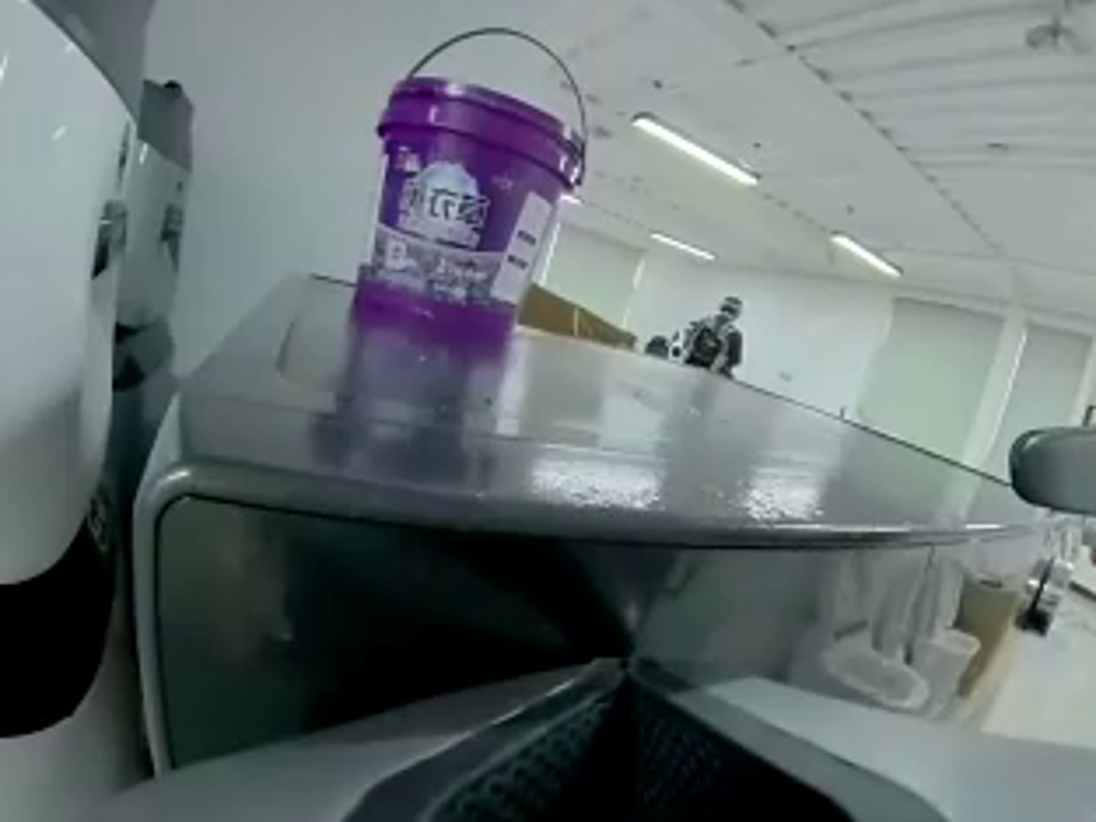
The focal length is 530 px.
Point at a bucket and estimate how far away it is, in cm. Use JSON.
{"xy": [481, 169], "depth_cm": 34.8}
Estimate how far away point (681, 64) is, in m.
2.85
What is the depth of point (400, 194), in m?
0.35
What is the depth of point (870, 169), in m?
3.39
